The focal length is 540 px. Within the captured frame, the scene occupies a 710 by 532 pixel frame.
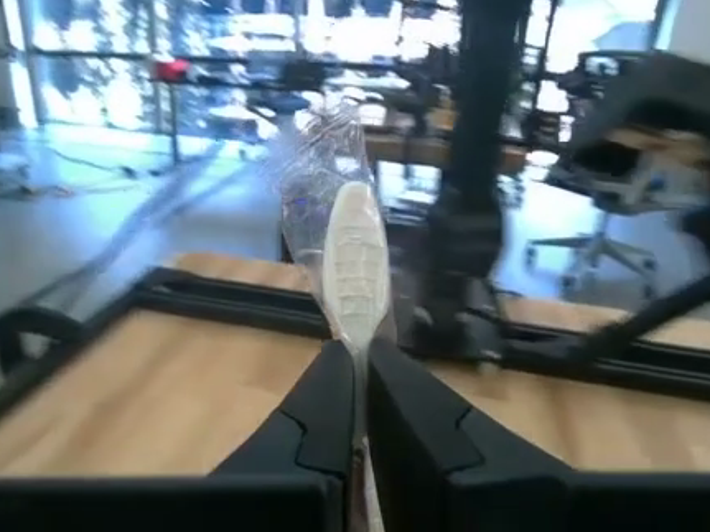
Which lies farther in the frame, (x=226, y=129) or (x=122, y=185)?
(x=226, y=129)

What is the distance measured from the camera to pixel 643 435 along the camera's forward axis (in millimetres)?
488

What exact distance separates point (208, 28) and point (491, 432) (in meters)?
4.611

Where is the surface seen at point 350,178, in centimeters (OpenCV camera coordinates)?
(-0.1, -2.0, 12.3)

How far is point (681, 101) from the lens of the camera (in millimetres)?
160

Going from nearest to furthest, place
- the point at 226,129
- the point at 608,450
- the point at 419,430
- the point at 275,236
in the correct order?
the point at 419,430, the point at 608,450, the point at 275,236, the point at 226,129

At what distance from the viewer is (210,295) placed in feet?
2.103

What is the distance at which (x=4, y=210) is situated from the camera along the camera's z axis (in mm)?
3298

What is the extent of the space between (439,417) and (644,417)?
521 mm

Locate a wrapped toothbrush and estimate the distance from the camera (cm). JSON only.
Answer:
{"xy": [351, 270], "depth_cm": 11.2}

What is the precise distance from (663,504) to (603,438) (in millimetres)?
502

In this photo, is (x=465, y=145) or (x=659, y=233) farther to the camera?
(x=659, y=233)

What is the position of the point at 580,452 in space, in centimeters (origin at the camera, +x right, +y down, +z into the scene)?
(18.7, 15.6, 46.3)

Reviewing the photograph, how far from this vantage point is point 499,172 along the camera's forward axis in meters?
0.501

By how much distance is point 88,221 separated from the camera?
3.175 m

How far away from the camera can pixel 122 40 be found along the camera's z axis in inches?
166.28

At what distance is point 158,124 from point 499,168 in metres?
4.425

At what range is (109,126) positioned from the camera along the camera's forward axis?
14.661 ft
